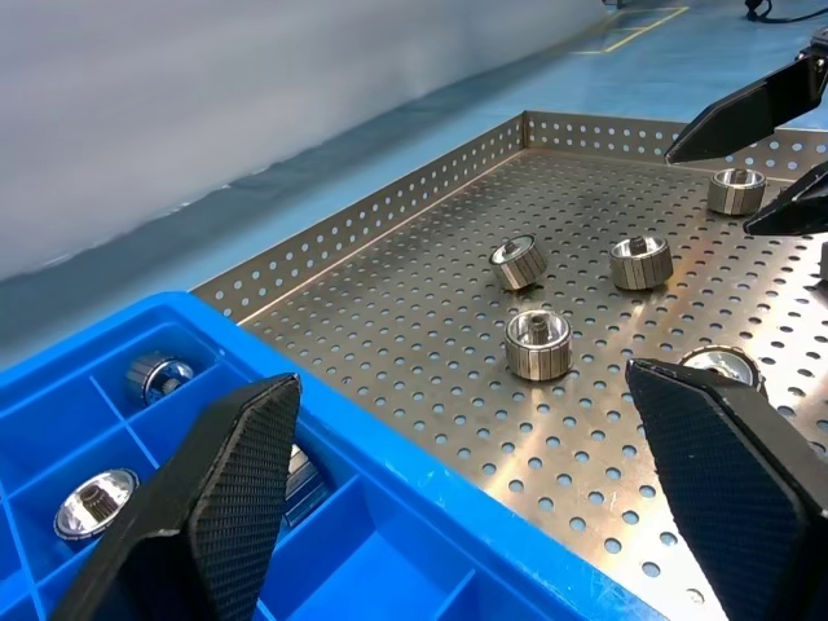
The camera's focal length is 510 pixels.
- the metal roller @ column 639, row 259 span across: 0.037m
